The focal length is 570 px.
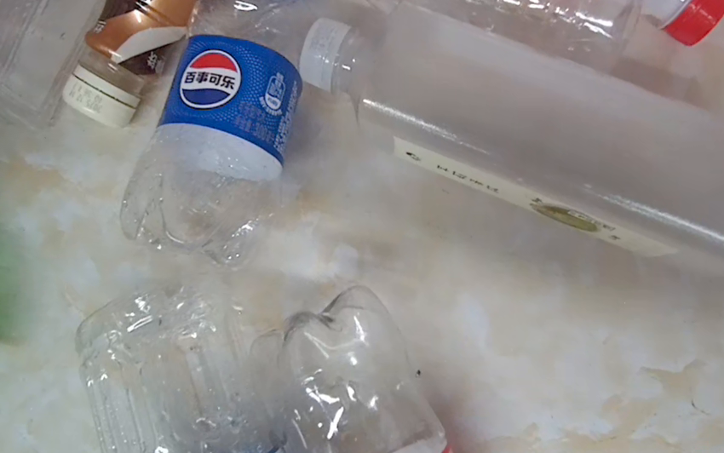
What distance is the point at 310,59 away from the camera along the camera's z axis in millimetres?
256

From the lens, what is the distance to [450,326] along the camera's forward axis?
0.273 meters

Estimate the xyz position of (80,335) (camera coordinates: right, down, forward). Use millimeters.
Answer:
(-111, 39, 236)

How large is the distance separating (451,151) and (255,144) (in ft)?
0.269

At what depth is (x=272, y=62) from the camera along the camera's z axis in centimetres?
24.6

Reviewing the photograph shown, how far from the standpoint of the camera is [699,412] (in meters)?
0.259

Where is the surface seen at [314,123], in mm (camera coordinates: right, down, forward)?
(-24, -51, 293)

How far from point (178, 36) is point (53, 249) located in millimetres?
118

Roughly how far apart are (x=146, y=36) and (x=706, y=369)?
29.8 centimetres

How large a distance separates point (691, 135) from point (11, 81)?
30.2 centimetres

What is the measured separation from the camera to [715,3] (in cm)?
25.6

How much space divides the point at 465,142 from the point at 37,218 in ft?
0.717

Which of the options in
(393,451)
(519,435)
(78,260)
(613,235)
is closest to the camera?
(393,451)

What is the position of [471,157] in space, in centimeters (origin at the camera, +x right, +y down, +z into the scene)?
(4.6, -2.8, 23.5)

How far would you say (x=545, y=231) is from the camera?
0.904ft

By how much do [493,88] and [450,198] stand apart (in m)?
0.064

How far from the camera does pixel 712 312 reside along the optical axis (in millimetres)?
264

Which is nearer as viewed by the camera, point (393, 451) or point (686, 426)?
point (393, 451)

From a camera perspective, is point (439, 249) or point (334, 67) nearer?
point (334, 67)

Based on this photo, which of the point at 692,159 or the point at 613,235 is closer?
the point at 692,159

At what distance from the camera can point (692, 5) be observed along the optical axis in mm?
257

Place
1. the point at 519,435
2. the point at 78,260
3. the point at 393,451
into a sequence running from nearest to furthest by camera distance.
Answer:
the point at 393,451
the point at 519,435
the point at 78,260

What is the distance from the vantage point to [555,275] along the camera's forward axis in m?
0.273
